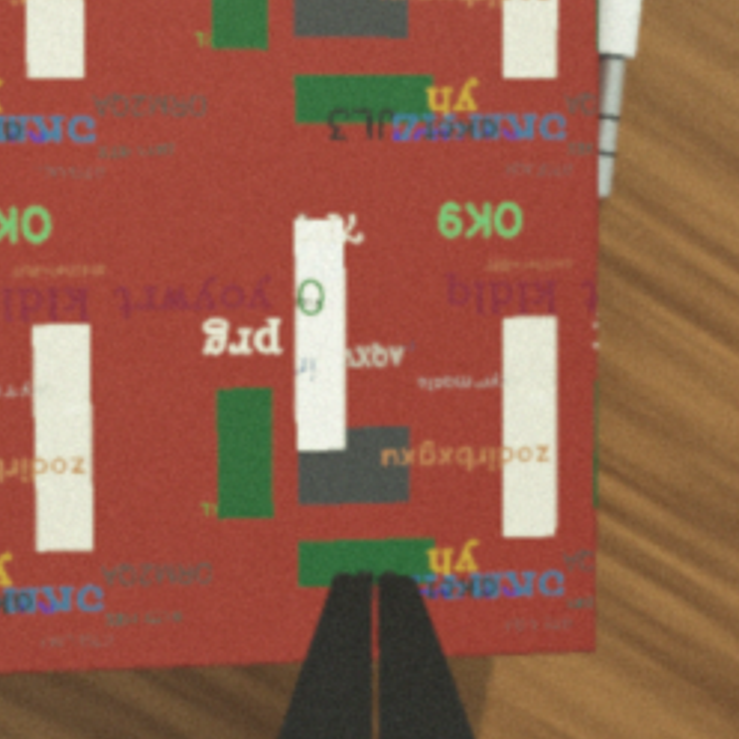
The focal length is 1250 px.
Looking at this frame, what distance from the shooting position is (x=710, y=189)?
0.267 m

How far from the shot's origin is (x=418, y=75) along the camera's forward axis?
194 mm

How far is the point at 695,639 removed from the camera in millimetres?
283

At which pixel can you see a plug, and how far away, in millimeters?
[618,7], 249 millimeters

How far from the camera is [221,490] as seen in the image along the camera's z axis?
20.2 centimetres

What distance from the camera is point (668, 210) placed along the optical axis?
267mm

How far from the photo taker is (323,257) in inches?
7.76

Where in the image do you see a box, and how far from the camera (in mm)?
[186,317], 197 mm
